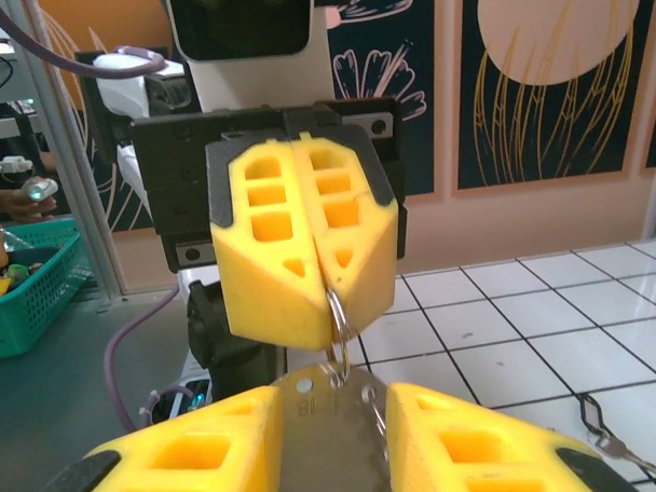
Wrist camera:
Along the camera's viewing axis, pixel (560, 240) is 80.3 cm out.
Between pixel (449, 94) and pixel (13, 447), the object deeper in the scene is pixel (449, 94).
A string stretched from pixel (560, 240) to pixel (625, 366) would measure 37.6 cm.
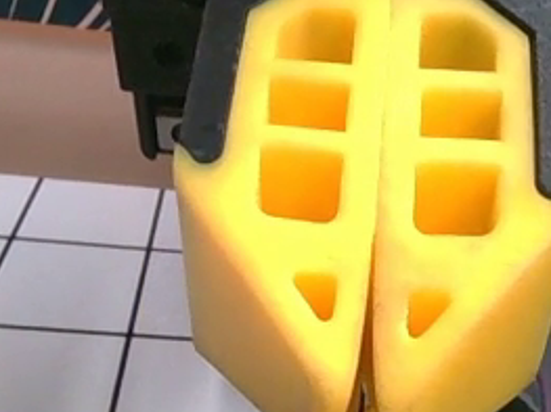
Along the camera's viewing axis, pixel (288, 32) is 11.3 cm out.
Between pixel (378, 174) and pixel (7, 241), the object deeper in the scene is pixel (7, 241).
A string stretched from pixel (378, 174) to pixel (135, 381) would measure 43.6 cm.
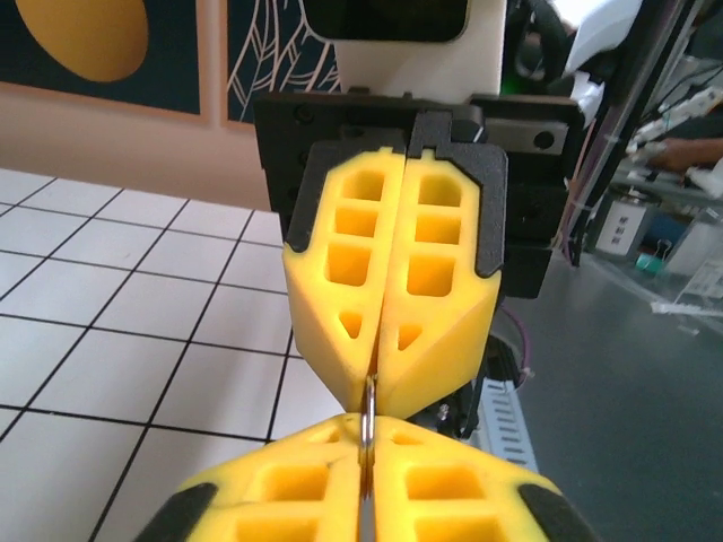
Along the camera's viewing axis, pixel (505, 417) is 43.8 cm out.
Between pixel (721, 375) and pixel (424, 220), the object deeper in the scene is pixel (721, 375).
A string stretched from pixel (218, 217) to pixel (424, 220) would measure 59.5 cm.
